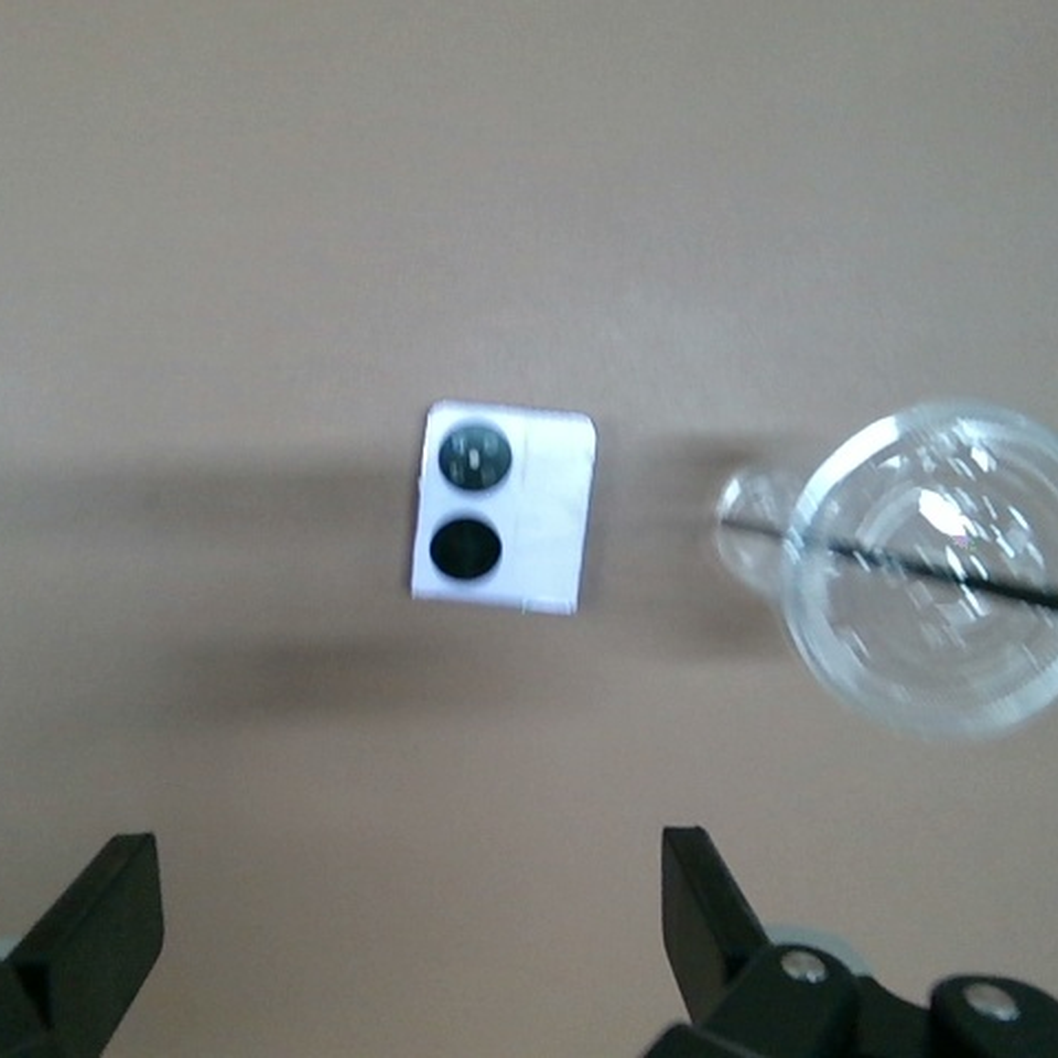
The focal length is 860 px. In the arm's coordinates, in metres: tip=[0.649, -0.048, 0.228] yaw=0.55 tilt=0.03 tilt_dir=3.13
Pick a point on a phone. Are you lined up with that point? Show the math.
Phone: pixel (503, 505)
Spot straight below the gripper: (454, 612)
Error right in the picture ≈ 0.023 m
Error up in the picture ≈ 0.049 m
Picture right, in the arm's axes = (cos(yaw), sin(yaw)) = (cos(0.55), sin(0.55)) = (0.853, 0.523)
Picture up, in the arm's axes = (-sin(yaw), cos(yaw)) = (-0.523, 0.853)
Move = error right · picture right + error up · picture up = 0.023 · (0.853, 0.523) + 0.049 · (-0.523, 0.853) = (-0.006, 0.054) m
Goal = tip + move = (0.649, -0.048) + (-0.006, 0.054) = (0.643, 0.006) m
Length of the move = √((-0.006)² + 0.054²) = 0.054 m
Lined up (within 0.02 m)? 0.054 ≥ 0.02, so no
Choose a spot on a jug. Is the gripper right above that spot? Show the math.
Jug: pixel (948, 565)
Spot straight below the gripper: (454, 612)
Error right in the picture ≈ 0.156 m
Error up in the picture ≈ 0.038 m
Picture right, in the arm's axes = (cos(yaw), sin(yaw)) = (cos(0.55), sin(0.55)) = (0.853, 0.523)
Picture up, in the arm's axes = (-sin(yaw), cos(yaw)) = (-0.523, 0.853)
Move = error right · picture right + error up · picture up = 0.156 · (0.853, 0.523) + 0.038 · (-0.523, 0.853) = (0.113, 0.114) m
Goal = tip + move = (0.649, -0.048) + (0.113, 0.114) = (0.762, 0.066) m
Length of the move = √(0.113² + 0.114²) = 0.161 m
Lined up (within 0.02 m)? 0.161 ≥ 0.02, so no
